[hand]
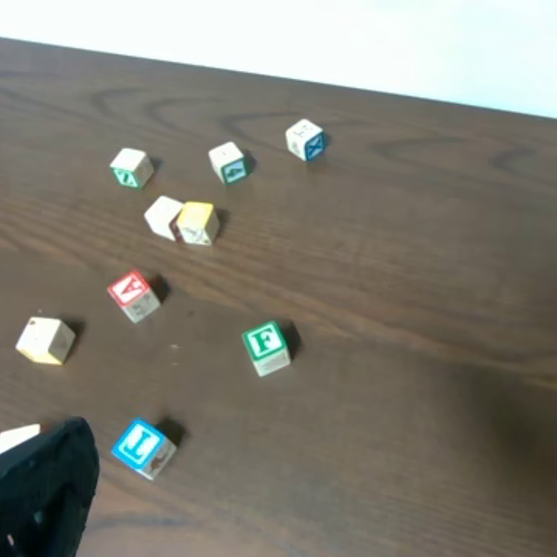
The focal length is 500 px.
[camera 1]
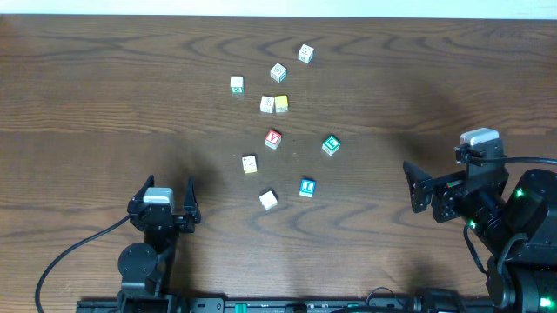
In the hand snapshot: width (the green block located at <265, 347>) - 33 mm
